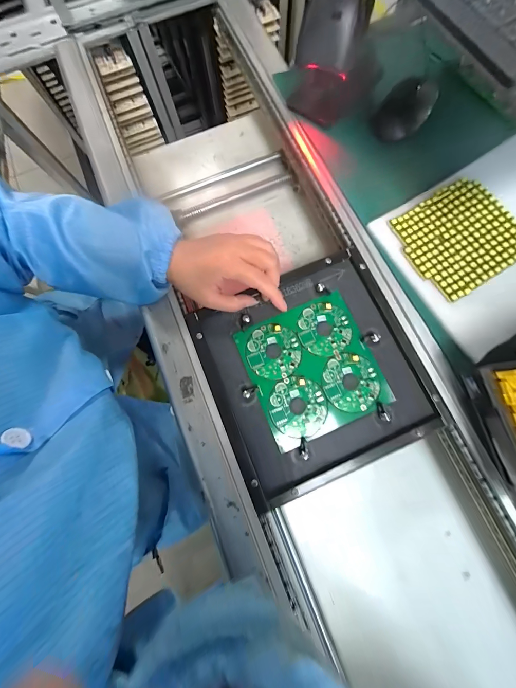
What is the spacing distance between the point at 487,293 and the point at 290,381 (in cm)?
26.0

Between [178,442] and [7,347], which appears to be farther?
[178,442]

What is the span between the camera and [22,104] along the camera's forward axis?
0.79m

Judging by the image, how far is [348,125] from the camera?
37.8 centimetres

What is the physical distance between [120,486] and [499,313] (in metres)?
0.45

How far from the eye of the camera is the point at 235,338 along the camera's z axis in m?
0.36

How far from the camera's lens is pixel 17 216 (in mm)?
279

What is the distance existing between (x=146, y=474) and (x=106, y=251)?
1.007 feet

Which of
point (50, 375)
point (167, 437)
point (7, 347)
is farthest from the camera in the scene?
point (167, 437)

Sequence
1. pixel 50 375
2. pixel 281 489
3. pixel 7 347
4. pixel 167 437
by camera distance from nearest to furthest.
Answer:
pixel 7 347
pixel 50 375
pixel 281 489
pixel 167 437

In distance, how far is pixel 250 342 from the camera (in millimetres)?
356

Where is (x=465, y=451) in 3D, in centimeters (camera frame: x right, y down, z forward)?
(23.2, 11.4, 34.3)

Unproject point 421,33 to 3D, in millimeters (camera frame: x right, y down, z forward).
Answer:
(247, -470, 369)

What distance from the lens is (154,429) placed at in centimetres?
43.8

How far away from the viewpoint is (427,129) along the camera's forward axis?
401 mm

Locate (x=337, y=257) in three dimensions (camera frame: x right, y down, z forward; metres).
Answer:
(0.105, -0.117, 0.364)

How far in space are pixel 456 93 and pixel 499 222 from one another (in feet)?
0.73

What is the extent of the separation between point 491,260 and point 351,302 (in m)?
0.17

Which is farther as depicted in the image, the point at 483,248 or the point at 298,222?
the point at 298,222

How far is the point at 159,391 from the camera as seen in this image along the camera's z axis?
1.648 feet

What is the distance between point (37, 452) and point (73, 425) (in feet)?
0.10

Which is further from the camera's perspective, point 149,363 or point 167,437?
point 149,363

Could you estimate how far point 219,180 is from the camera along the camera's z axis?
18.25 inches
